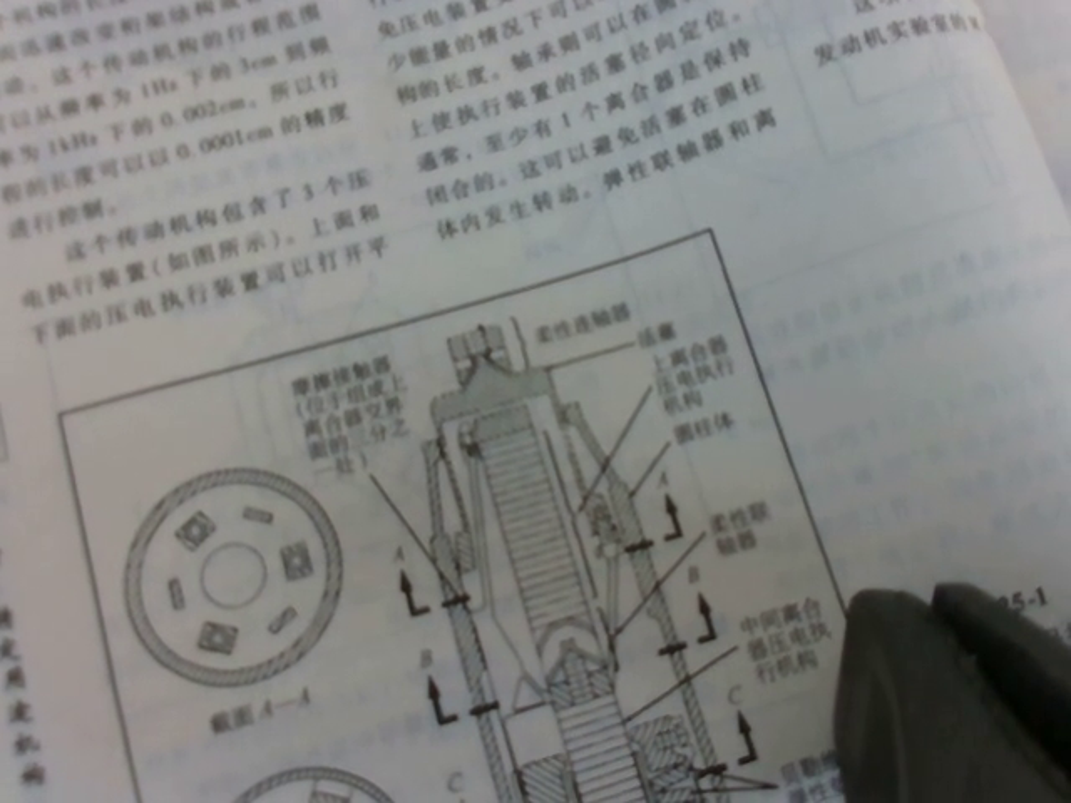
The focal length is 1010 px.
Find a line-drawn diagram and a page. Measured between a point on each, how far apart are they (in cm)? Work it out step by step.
Line-drawn diagram: at (236, 556), depth ≈ 12.9 cm
Page: at (492, 367), depth ≈ 13.4 cm
Difference in the image plane ≈ 4.0 cm
Depth difference = 13.4 - 12.9 = 0.5 cm
Total distance = sqrt(difference in the image plane^2 + depth difference^2) = sqrt(4.0^2 + 0.5^2) = 4.0 cm
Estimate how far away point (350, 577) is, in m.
0.128
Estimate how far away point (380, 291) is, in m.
0.136
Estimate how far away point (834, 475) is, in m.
0.131
